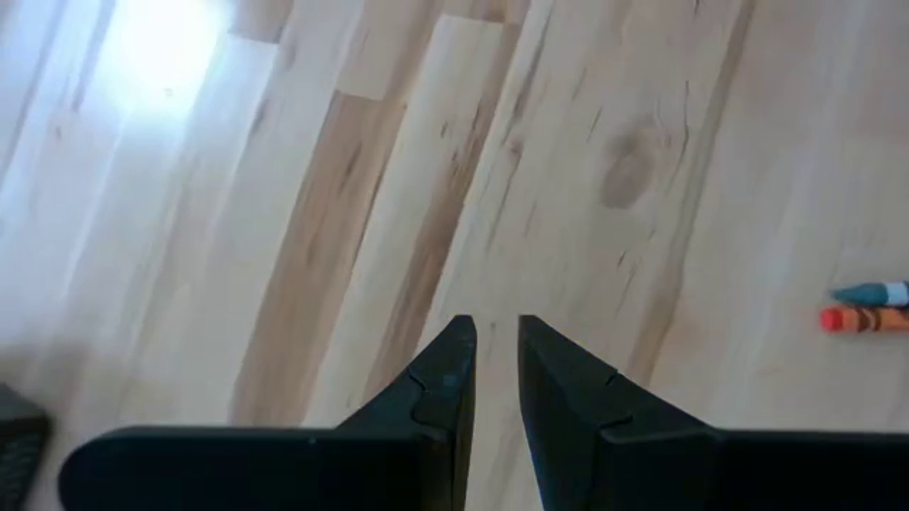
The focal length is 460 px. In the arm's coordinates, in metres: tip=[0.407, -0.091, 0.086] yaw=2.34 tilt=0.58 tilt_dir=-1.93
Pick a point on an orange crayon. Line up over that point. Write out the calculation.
Orange crayon: at (847, 320)
Going straight down, the gripper lands at: (540, 339)
Error right in the image ≈ 0.110 m
Error up in the image ≈ 0.007 m
Image right, in the arm's axes = (cos(yaw), sin(yaw)) = (cos(2.34), sin(2.34)) = (-0.696, 0.718)
Image up, in the arm's axes = (-sin(yaw), cos(yaw)) = (-0.718, -0.696)
Move = error right * image right + error up * image up = 0.110 * (-0.696, 0.718) + 0.007 * (-0.718, -0.696) = (-0.082, 0.074) m
Goal = tip + move = (0.407, -0.091) + (-0.082, 0.074) = (0.325, -0.017) m
Distance to move = sqrt((-0.082)^2 + 0.074^2) = 0.110 m
Lined up before moving (within 0.02 m)? 0.110 >= 0.02, so no
